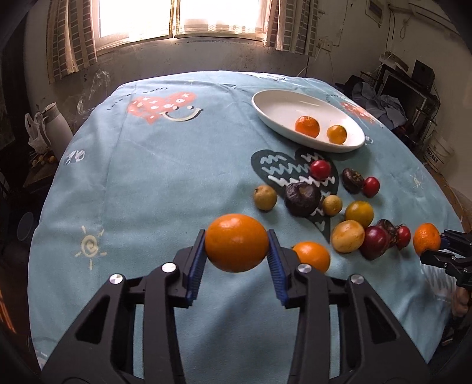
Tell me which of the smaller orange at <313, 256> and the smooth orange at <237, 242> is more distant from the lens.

the smaller orange

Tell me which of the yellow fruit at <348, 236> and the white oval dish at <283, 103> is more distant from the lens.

the white oval dish

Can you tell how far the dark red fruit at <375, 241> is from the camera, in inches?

6.0 in

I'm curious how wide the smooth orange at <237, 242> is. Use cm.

3.9 cm

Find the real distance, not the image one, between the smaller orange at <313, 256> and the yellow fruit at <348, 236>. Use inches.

2.1 in

